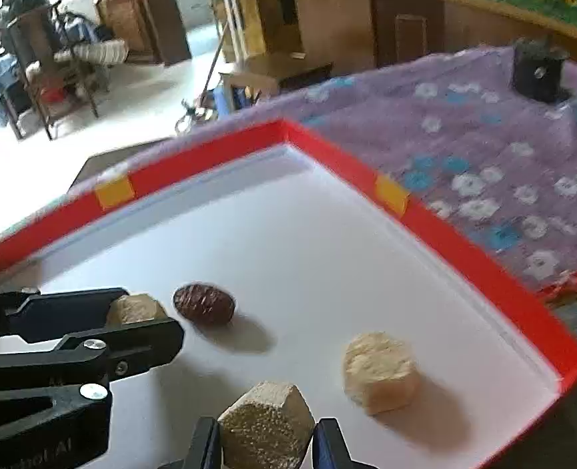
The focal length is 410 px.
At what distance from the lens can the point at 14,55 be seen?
226.0 cm

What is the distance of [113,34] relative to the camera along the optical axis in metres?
3.77

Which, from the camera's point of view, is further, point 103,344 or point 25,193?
point 25,193

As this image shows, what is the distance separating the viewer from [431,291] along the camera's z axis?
188mm

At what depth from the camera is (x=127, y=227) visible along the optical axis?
0.26 metres

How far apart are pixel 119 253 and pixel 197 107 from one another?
2041 mm

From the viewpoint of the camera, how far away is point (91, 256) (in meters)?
0.24

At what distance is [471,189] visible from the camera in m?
0.26

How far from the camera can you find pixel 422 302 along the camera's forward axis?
0.602ft

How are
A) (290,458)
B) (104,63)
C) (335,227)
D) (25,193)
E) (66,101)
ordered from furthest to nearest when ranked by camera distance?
(66,101) → (104,63) → (25,193) → (335,227) → (290,458)

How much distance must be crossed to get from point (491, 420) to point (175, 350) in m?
0.13

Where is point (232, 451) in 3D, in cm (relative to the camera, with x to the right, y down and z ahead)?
(-1.6, 6.1, 10.4)

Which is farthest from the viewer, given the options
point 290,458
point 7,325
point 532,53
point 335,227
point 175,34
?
point 175,34

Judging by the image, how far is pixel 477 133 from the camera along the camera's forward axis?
1.055ft

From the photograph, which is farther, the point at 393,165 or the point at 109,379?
the point at 393,165

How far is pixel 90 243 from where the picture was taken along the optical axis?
0.26 m

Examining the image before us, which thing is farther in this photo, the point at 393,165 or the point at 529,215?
the point at 393,165

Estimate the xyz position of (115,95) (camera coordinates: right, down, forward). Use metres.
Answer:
(-1.369, -1.205, 3.048)

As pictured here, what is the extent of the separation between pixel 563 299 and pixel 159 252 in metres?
0.23

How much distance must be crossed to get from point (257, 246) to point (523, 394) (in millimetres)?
155

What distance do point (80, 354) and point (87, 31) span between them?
12.033ft

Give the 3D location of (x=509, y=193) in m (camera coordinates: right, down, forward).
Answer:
(0.151, -0.035, 0.254)

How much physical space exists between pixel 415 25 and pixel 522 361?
4.693 ft
